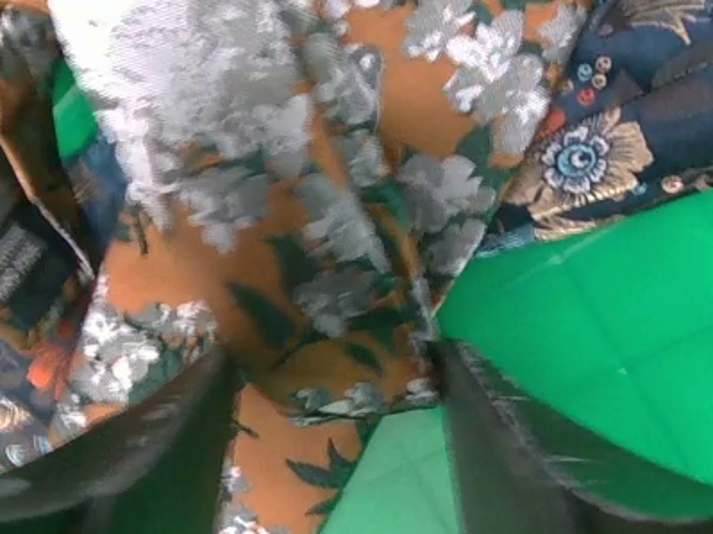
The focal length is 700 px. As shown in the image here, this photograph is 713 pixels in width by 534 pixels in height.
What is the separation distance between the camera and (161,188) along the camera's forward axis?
0.412ft

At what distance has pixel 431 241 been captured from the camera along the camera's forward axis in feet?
0.442

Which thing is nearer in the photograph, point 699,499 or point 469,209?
point 699,499

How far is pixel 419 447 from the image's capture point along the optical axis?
16.2 cm

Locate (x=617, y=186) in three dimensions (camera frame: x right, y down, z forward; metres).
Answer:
(0.047, -0.015, 0.126)

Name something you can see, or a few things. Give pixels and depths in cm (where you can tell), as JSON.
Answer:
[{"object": "rust-brown floral tie", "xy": [308, 74]}, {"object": "dark navy floral tie", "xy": [699, 38]}, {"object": "tray floor", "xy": [663, 324], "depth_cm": 13.4}]

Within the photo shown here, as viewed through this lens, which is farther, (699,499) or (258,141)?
(258,141)

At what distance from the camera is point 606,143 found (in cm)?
12.4

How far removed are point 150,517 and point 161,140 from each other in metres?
0.065

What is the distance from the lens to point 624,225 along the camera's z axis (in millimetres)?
135

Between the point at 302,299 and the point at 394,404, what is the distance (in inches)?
1.09

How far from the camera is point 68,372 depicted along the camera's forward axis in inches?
6.47

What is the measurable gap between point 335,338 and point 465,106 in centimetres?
5.0

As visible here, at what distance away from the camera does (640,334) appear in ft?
0.445

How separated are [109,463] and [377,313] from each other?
0.202ft

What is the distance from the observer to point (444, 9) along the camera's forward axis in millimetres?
120

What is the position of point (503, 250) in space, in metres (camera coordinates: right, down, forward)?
(0.030, -0.004, 0.144)

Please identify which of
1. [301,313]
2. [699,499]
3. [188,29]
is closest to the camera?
[699,499]
